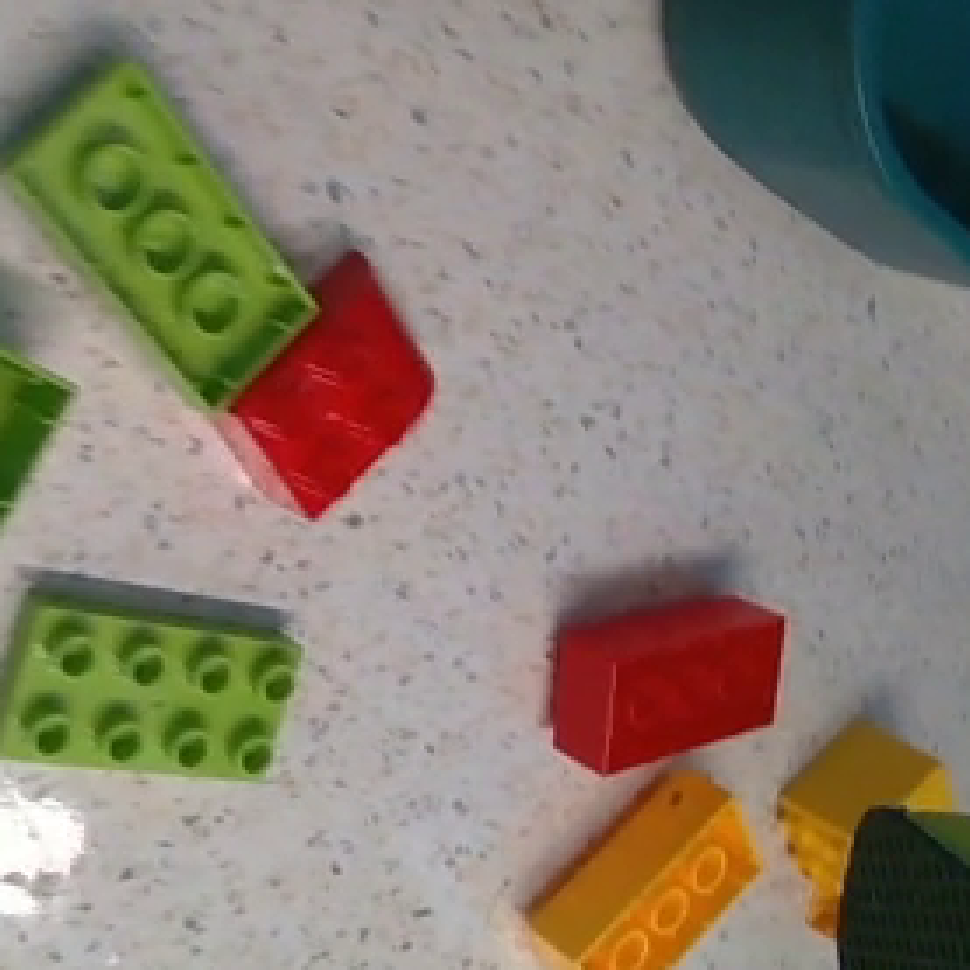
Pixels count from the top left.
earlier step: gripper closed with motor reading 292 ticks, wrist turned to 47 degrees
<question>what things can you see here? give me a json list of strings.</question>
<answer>["green toy bricks", "red toy bricks", "yellow-orange toy bricks", "teal container", "dark textured gripper finger"]</answer>
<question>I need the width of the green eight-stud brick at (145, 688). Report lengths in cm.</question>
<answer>3.0</answer>
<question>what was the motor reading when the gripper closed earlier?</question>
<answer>292 ticks</answer>
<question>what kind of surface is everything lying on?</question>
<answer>it's a pale, speckled surface, like a countertop.</answer>
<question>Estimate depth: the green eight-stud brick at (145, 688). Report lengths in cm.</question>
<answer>27.4</answer>
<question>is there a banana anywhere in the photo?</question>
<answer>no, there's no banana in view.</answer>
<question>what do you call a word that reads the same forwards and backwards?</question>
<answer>it's called a palindrome.</answer>
